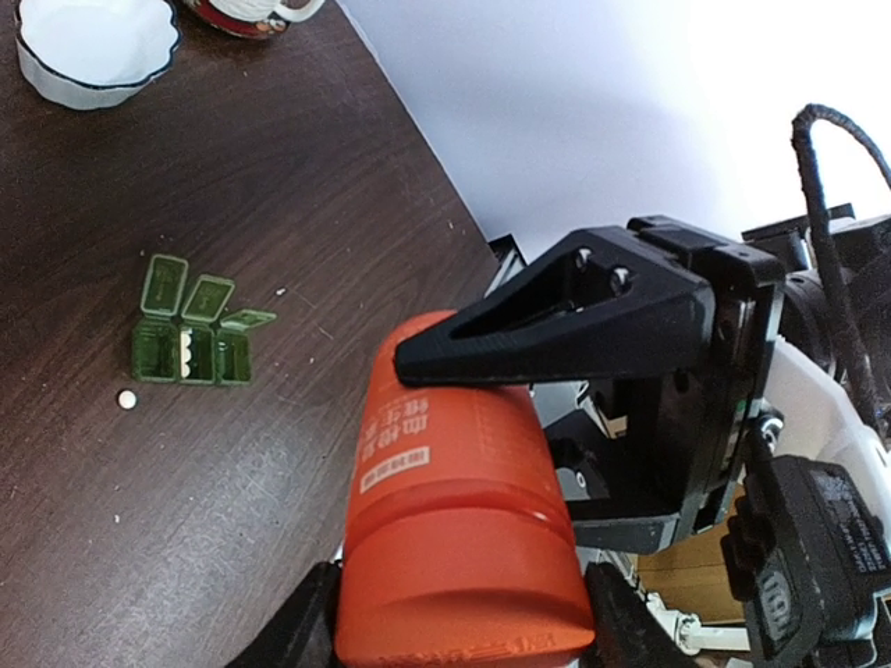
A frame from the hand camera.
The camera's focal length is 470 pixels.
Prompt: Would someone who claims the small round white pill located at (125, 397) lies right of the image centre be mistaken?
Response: Yes

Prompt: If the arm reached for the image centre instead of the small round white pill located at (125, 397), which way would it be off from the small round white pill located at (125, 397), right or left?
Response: Right

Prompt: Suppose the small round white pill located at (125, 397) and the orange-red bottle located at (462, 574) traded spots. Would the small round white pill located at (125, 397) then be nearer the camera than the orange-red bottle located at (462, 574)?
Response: Yes

